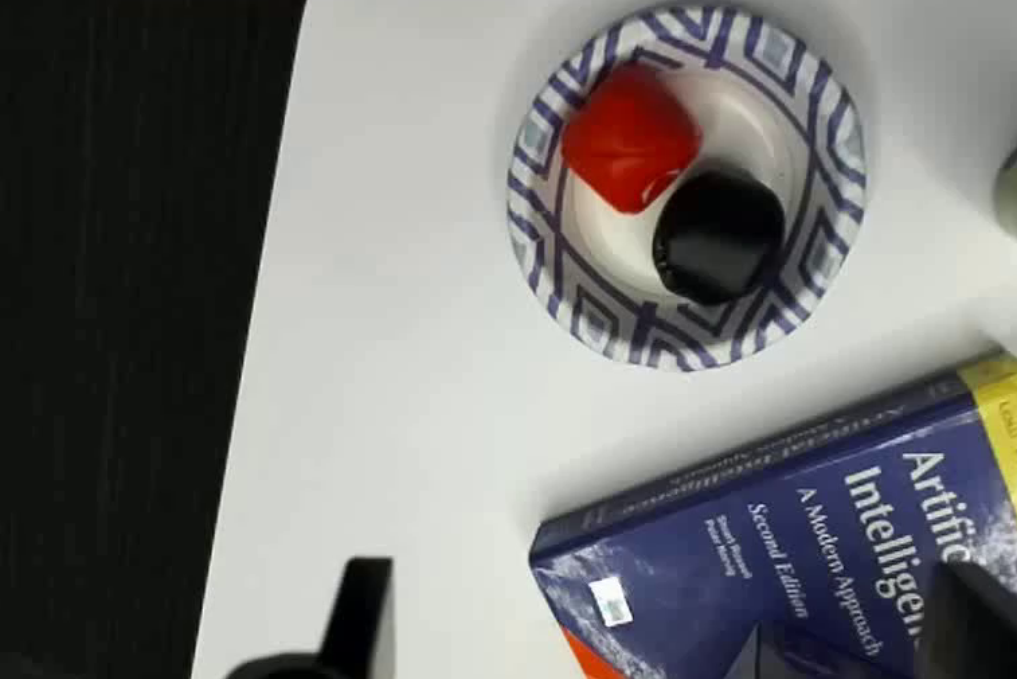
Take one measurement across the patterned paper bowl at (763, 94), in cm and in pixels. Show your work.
Physical size ≈ 14.7 cm
Edges: (530, 110), (840, 265)
Size in pixels = √((840 - 530)² + (265 - 110)²) = 347 px
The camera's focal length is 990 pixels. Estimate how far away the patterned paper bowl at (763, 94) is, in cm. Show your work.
Depth = focal length × physical size / size in pixels = 990 × 14.7 / 347 = 41.9 cm
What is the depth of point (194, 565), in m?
1.516
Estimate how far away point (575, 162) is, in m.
0.415
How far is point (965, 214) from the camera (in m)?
0.431
